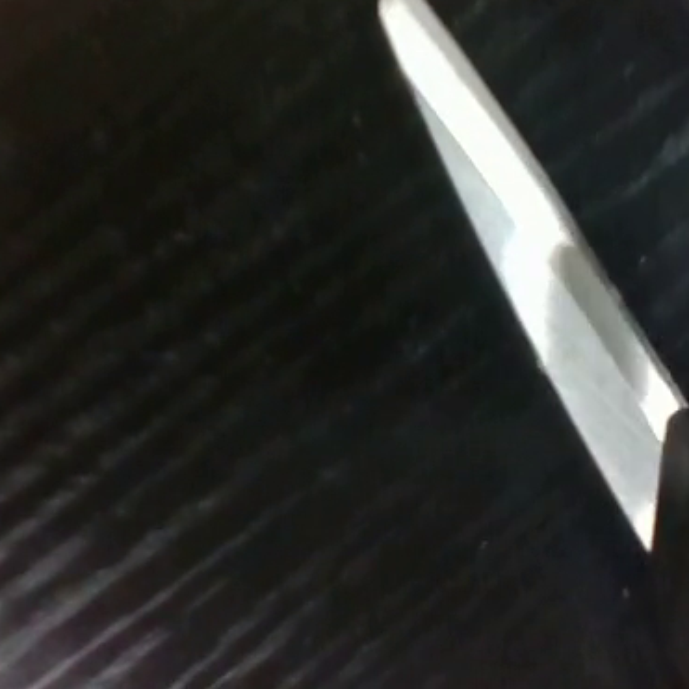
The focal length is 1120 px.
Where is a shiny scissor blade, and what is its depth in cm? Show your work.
Position in the image: (617, 394)
Edges: (499, 277), (578, 232)
Size in the image = √((578 - 499)² + (277 - 232)²) = 91 px
Physical size ≈ 1.1 cm
Depth = focal length · physical size / size in the image = 1120 · 1.1 / 91 = 13.5 cm
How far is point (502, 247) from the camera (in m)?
0.133
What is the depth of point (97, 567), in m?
0.138
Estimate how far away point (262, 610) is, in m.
0.143
